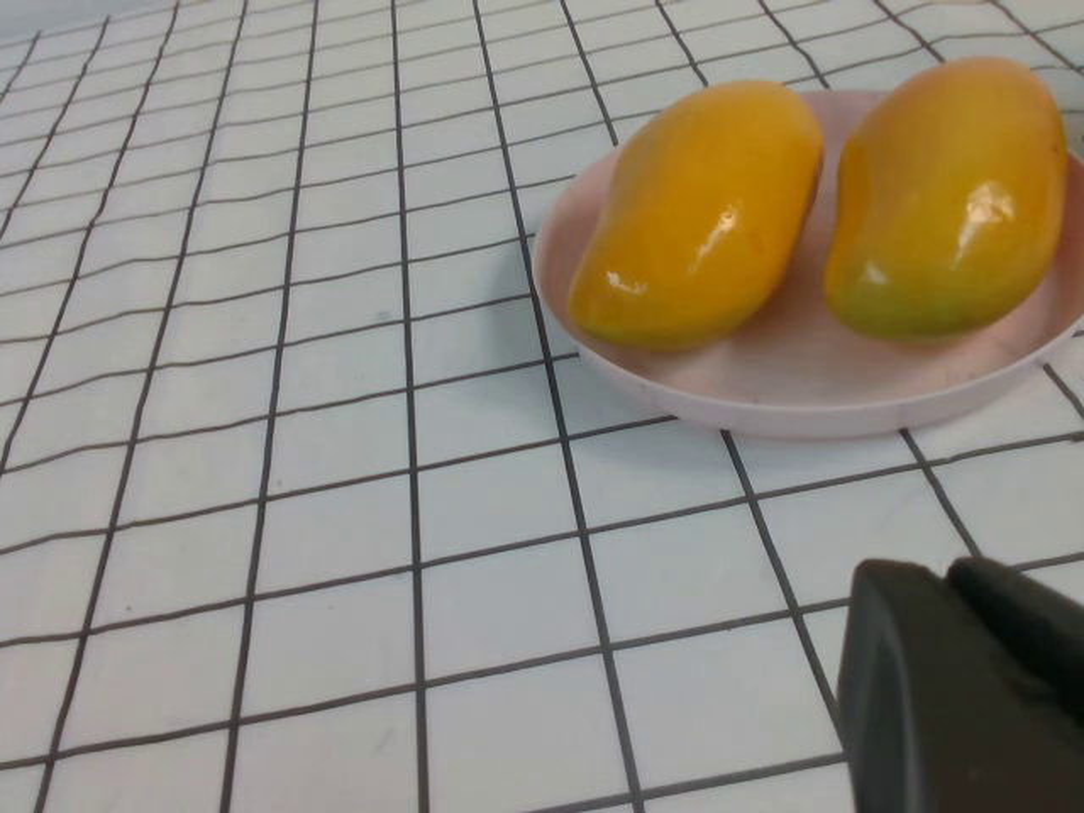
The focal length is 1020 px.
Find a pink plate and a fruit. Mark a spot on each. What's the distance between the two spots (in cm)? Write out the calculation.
Pink plate: pixel (788, 376), depth ≈ 31.6 cm
Fruit: pixel (713, 185), depth ≈ 30.3 cm
Offset across the image ≈ 6.2 cm
Depth offset = 31.6 - 30.3 = 1.3 cm
Total distance = √(offset across the image² + depth offset²) = √(6.2² + 1.3²) = 6.3 cm
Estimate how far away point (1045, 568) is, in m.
0.252
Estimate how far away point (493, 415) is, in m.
0.328
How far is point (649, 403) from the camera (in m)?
0.306
